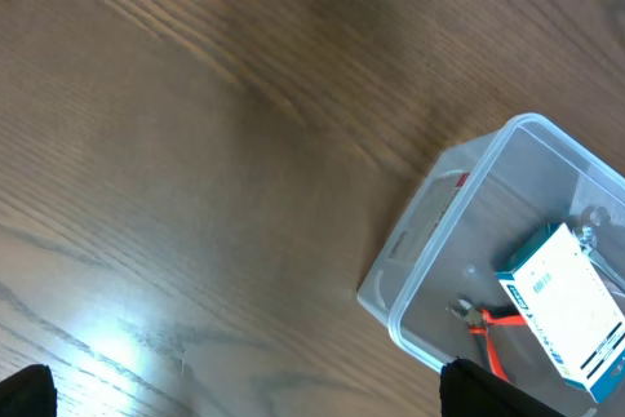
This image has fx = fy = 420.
Operator: my fingertips and the container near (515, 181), less than 7 inches apart?
[A] Yes [B] No
Robot: B
Operator: Where does the pliers sit laterally compared with the fingertips?
[A] right 8.0 inches [B] left 8.0 inches
Robot: A
Operator: Robot, how far forward along the tool axis is the pliers from your fingertips?
[A] 25.6 inches [B] 9.6 inches [C] 5.9 inches [D] 15.7 inches
Robot: B
